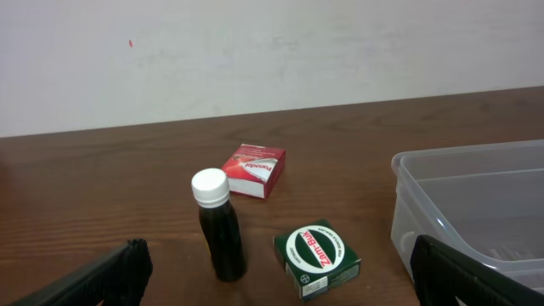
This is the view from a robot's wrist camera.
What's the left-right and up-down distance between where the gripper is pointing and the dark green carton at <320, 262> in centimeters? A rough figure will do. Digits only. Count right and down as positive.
[4, 13]
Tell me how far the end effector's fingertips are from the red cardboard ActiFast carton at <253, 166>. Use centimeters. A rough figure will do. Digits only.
28
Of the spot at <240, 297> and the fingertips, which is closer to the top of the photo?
the fingertips
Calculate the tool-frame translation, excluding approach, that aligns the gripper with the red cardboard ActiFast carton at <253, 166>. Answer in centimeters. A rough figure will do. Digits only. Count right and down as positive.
[-3, 11]
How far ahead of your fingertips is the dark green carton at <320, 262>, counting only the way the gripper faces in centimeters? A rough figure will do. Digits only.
11
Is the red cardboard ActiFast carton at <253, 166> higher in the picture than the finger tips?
yes
